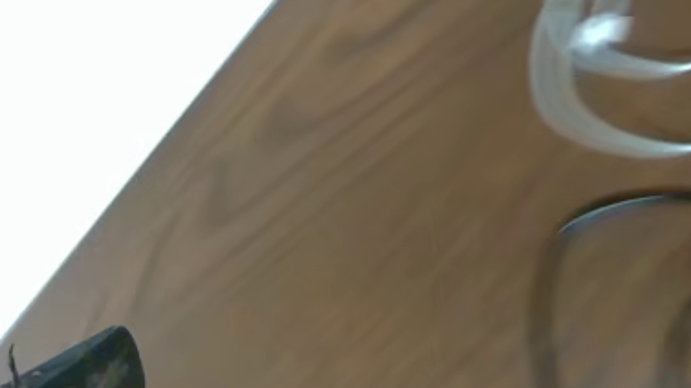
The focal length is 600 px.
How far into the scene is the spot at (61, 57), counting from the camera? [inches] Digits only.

16.1

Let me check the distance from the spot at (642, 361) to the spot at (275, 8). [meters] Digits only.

0.342

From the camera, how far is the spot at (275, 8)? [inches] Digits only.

17.7

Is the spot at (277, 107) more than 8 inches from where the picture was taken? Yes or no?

yes

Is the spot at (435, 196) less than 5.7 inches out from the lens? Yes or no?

no

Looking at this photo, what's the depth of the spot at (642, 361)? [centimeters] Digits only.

27.8

